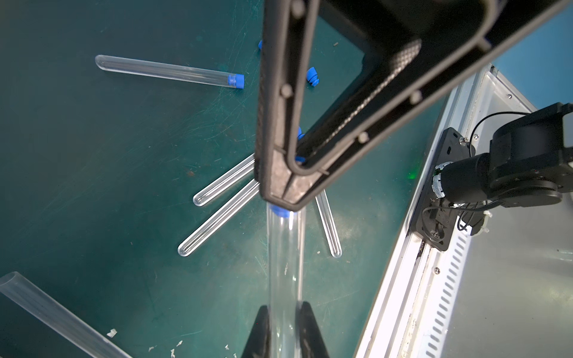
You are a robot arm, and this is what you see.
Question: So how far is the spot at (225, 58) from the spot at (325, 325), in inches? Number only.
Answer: 13.5

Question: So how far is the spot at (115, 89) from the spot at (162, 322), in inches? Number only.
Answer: 9.4

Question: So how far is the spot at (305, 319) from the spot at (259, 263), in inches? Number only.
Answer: 6.5

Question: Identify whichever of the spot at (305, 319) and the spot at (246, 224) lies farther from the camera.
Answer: spot at (246, 224)

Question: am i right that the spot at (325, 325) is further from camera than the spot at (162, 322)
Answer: Yep.

